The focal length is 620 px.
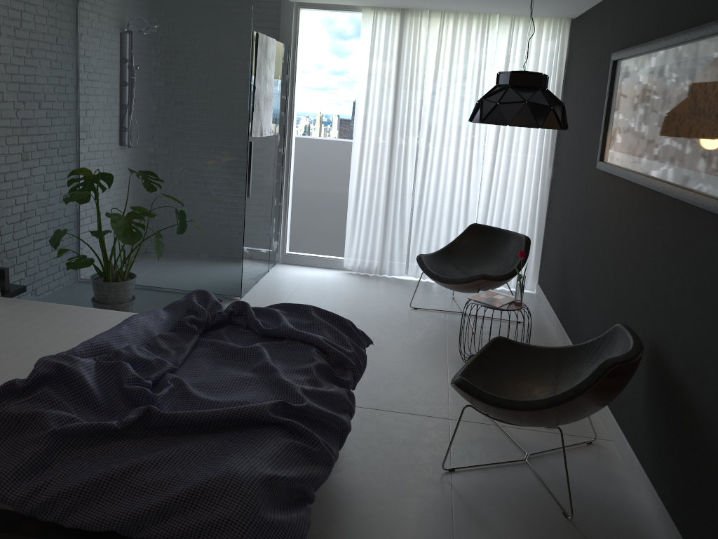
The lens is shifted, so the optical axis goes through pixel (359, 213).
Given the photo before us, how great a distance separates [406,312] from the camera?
16.4ft

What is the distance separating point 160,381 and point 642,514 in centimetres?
210

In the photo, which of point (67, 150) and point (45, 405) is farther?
point (67, 150)

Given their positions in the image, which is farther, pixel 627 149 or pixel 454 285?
pixel 454 285

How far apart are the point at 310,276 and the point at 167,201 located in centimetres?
155

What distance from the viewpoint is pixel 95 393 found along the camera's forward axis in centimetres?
217

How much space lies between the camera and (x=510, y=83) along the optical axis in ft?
12.0

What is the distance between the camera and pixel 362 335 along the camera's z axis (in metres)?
3.18

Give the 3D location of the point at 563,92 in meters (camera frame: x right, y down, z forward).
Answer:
(1.81, -1.08, 5.49)

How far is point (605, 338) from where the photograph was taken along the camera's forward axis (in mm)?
3038

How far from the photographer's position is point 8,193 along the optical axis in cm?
420

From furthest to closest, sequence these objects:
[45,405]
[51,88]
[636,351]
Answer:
[51,88], [636,351], [45,405]

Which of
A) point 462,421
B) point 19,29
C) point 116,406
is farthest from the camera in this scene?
point 19,29

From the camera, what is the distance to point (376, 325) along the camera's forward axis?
15.3 feet

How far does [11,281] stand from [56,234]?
60 centimetres

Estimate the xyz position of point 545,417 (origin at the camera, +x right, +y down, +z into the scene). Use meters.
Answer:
(0.78, 0.85, 2.58)

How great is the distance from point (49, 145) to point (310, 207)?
7.89ft

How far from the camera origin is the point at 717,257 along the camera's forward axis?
90.7 inches

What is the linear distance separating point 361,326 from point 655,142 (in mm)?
2437

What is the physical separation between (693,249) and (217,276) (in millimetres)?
3545

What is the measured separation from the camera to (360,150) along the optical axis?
5828 millimetres

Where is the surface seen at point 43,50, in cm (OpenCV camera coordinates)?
(-225, -117, 443)

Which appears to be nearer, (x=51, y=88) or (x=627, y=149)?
(x=627, y=149)
